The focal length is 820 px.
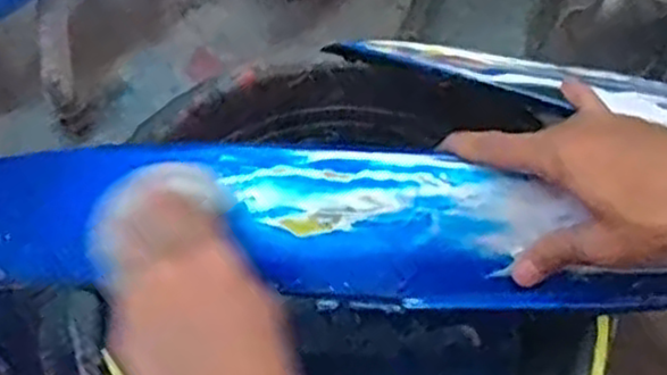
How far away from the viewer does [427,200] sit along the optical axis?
470mm

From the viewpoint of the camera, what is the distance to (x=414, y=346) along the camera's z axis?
1.915 feet

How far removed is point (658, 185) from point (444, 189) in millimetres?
122

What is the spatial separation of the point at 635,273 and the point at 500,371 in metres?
0.134

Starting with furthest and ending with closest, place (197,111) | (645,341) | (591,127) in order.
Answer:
(645,341), (197,111), (591,127)

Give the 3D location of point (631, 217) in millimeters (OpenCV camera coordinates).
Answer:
(143, 15, 394)

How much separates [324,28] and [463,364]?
0.466 metres

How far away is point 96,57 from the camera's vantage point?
928mm

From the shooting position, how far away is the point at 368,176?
0.471m

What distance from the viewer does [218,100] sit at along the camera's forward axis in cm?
57.6

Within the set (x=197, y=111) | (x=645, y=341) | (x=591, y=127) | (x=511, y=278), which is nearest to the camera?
(x=591, y=127)

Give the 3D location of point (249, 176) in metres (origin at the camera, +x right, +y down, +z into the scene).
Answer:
(-0.049, -0.006, 0.479)

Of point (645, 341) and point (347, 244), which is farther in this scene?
point (645, 341)

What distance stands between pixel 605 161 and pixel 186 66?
0.566m

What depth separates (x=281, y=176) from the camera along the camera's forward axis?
47.7cm

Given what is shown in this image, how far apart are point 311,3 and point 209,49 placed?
0.471 ft

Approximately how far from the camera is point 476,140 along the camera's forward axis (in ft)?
1.513

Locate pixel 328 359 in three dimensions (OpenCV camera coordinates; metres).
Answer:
(-0.003, 0.124, 0.586)

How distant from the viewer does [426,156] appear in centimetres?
47.5

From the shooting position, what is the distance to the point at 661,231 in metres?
0.386

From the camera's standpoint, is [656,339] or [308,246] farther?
[656,339]

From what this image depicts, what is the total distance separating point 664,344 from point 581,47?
33.5 cm

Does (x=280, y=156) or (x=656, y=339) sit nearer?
(x=280, y=156)
